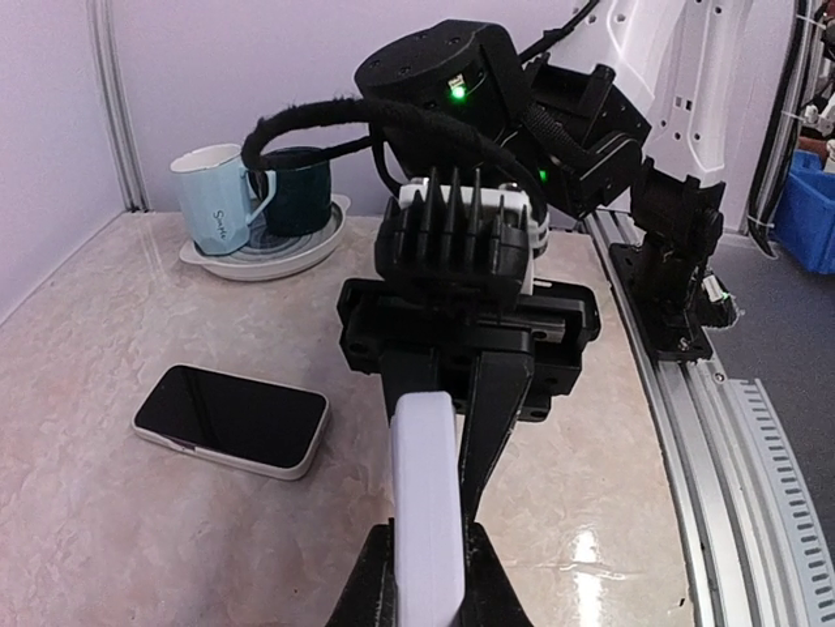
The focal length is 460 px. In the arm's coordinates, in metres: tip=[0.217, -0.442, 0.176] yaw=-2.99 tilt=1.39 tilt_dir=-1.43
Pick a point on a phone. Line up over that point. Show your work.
Phone: at (262, 427)
Where the gripper would land: (424, 542)
Offset right in the picture ≈ -0.108 m
Offset up in the picture ≈ 0.154 m
Picture right, in the arm's axes = (cos(yaw), sin(yaw)) = (cos(-2.99), sin(-2.99)) = (-0.989, -0.151)
Picture up, in the arm's axes = (-sin(yaw), cos(yaw)) = (0.151, -0.989)
Move = offset right · picture right + offset up · picture up = -0.108 · (-0.989, -0.151) + 0.154 · (0.151, -0.989) = (0.130, -0.136) m
New position = tip + move = (0.217, -0.442) + (0.130, -0.136) = (0.347, -0.578) m
Length of the move = √(0.130² + (-0.136)²) = 0.188 m
Lined up already (within 0.02 m)? 0.188 ≥ 0.02, so no
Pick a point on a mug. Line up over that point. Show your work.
Mug: at (213, 190)
Where the gripper would land: (424, 542)
Offset right in the picture ≈ -0.207 m
Offset up in the picture ≈ 0.380 m
Picture right, in the arm's axes = (cos(yaw), sin(yaw)) = (cos(-2.99), sin(-2.99)) = (-0.989, -0.151)
Picture up, in the arm's axes = (-sin(yaw), cos(yaw)) = (0.151, -0.989)
Move = offset right · picture right + offset up · picture up = -0.207 · (-0.989, -0.151) + 0.380 · (0.151, -0.989) = (0.262, -0.345) m
New position = tip + move = (0.217, -0.442) + (0.262, -0.345) = (0.479, -0.787) m
Length of the move = √(0.262² + (-0.345)²) = 0.433 m
Lined up already (within 0.02 m)? 0.433 ≥ 0.02, so no
